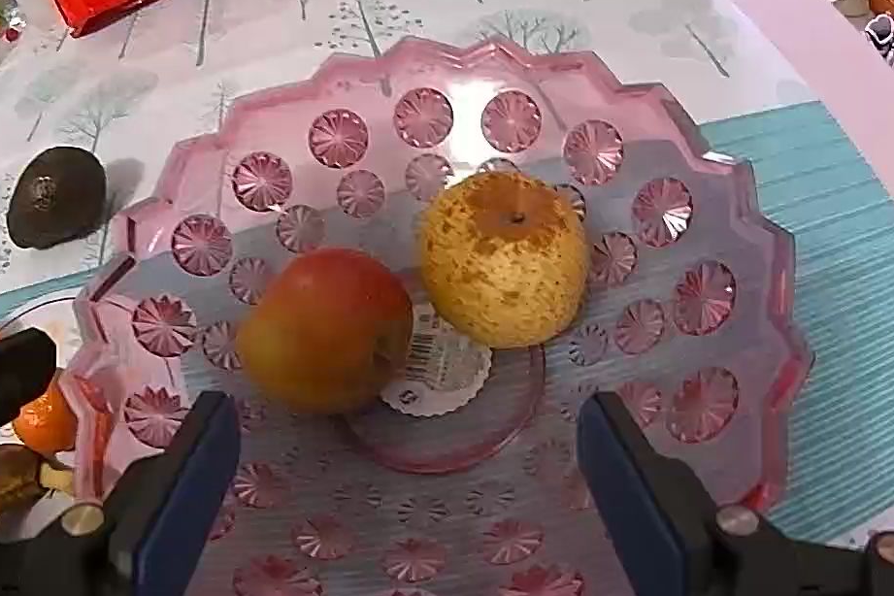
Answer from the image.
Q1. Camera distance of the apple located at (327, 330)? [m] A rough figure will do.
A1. 0.20

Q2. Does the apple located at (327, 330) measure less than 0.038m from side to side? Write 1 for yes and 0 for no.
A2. 0

